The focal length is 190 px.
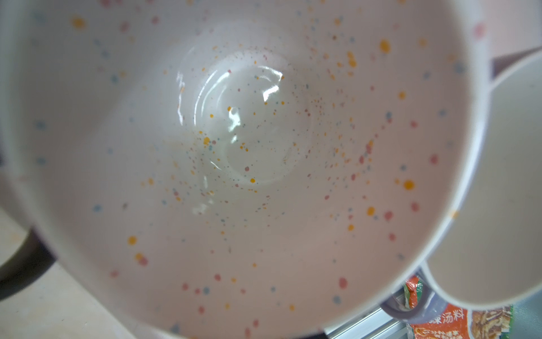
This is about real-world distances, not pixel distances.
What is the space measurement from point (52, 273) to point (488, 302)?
0.245 metres

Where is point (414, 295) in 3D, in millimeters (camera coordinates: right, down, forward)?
(138, 114, 178)

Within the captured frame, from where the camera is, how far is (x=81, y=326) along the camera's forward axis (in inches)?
5.77

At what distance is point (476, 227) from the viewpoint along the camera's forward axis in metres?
0.093

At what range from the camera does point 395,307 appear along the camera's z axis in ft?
0.343

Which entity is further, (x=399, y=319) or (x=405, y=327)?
(x=405, y=327)

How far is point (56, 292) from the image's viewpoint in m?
0.138

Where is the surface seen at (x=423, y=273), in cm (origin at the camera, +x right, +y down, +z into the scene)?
(5.5, 3.5, 6.6)

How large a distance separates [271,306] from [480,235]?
4.29 inches

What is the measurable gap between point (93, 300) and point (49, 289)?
0.029 m

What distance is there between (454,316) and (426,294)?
6.17 inches

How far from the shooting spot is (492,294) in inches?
2.93

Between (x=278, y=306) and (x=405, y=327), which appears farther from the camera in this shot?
(x=405, y=327)

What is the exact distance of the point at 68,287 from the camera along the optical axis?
0.453 ft

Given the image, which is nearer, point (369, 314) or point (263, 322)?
point (263, 322)

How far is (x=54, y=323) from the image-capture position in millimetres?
143

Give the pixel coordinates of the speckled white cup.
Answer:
(234,132)

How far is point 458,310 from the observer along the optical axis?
17.8 centimetres
